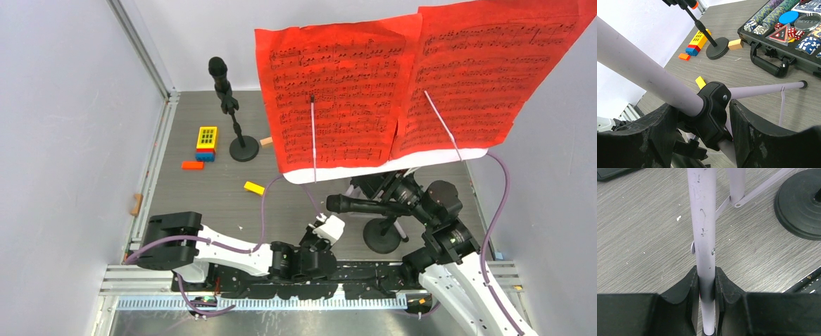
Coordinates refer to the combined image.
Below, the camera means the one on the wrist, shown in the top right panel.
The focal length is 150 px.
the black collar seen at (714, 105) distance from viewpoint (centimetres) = 14.9
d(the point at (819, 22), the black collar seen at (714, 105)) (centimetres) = 37.6
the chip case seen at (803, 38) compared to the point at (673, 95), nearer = point at (673, 95)
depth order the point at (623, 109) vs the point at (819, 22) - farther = point at (623, 109)
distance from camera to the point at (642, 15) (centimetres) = 76.1
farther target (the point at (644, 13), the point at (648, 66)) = point at (644, 13)
